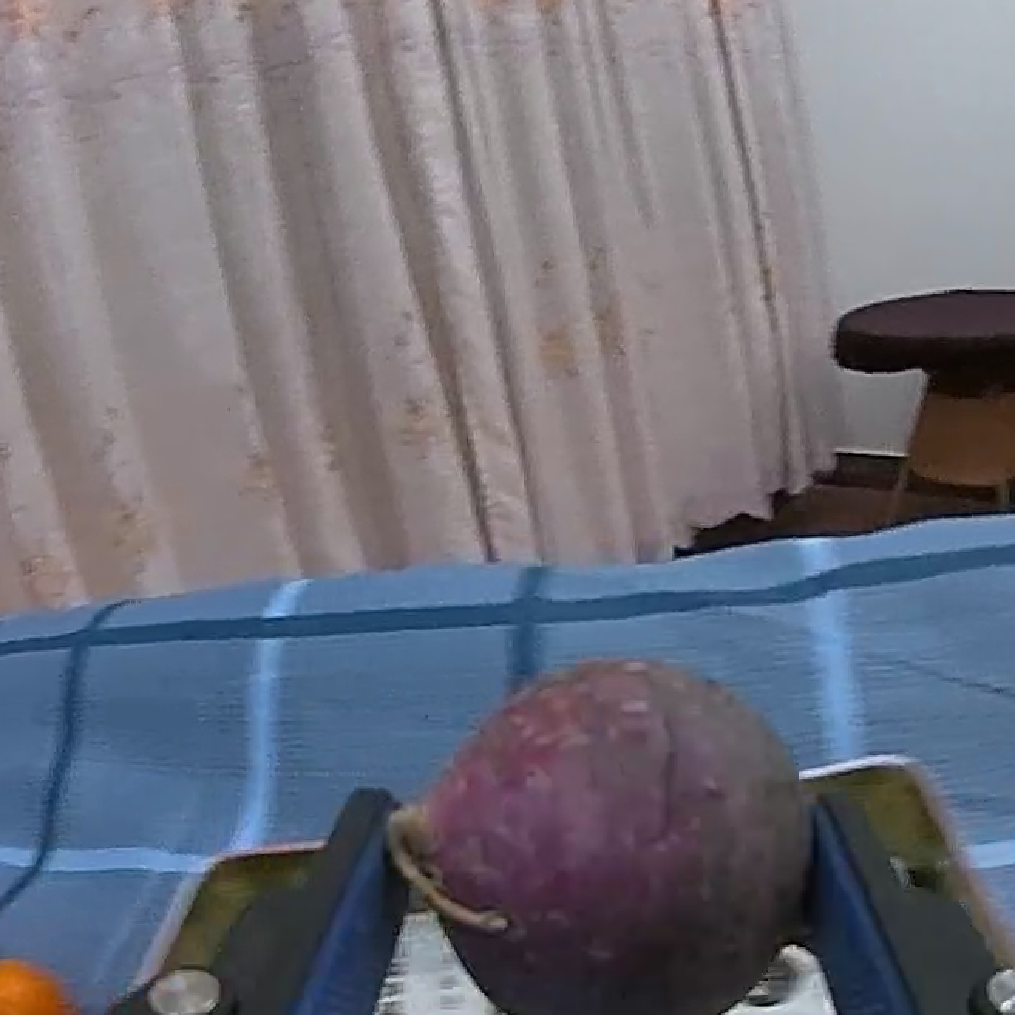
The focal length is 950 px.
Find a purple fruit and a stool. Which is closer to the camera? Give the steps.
Purple fruit: at (612, 844), depth ≈ 9.5 cm
Stool: at (981, 349), depth ≈ 175.9 cm
Depths: 9.5 < 175.9
Answer: purple fruit
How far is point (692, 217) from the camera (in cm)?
201.4
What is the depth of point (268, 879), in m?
0.246
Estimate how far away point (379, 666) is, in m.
0.341
